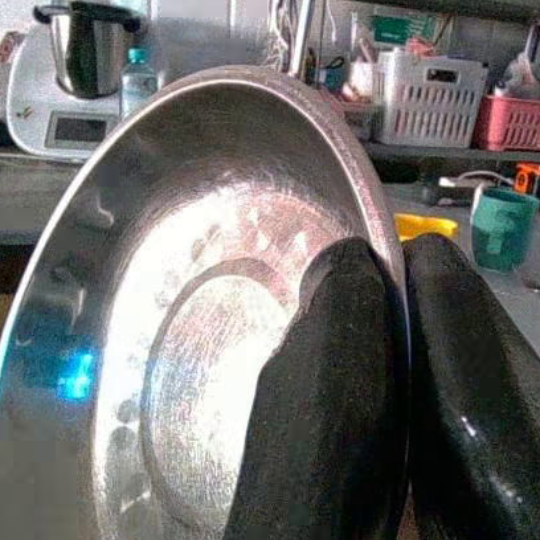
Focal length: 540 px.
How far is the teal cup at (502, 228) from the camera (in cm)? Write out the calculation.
Physical size ≈ 7.5 cm
Edge pixels: (470, 220), (530, 236)
Size in the image = √((530 − 470)² + (236 − 220)²) = 62 px
Depth = focal length × physical size ÷ size in the image = 540 × 7.5 ÷ 62 = 65.3 cm
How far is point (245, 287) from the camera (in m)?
0.166
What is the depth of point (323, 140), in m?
0.112
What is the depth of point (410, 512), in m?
0.073
